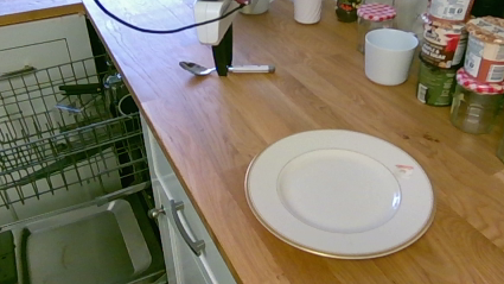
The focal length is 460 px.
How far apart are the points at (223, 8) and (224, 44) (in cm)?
7.2
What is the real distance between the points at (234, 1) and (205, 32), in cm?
13.5
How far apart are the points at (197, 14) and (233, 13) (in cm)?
12.3
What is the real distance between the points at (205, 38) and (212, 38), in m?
0.013
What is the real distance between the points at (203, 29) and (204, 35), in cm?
1.1
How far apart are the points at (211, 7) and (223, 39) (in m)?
0.097
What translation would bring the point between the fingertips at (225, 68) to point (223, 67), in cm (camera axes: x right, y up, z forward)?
-0.1, -0.1, -4.0
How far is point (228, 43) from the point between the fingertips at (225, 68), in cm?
5.1
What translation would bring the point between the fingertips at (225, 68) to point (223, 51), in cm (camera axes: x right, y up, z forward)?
0.1, 2.6, -6.5
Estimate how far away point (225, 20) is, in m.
0.853
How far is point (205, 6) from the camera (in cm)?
78.7
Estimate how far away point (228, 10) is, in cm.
86.4
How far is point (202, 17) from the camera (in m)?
0.791
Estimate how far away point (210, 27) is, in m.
0.796
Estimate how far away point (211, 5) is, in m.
0.786
